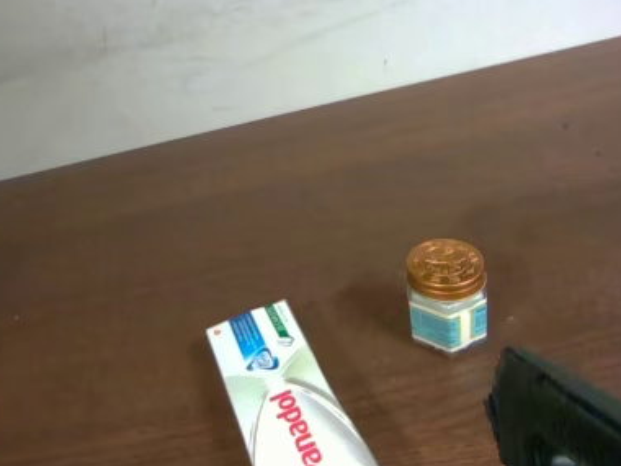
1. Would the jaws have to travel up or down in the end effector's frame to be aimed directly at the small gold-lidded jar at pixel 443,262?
Down
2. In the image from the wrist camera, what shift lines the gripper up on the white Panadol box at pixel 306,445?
30 millimetres right, 131 millimetres down
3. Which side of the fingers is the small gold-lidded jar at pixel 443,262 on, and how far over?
107 millimetres right
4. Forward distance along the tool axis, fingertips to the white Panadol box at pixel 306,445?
Approx. 90 millimetres
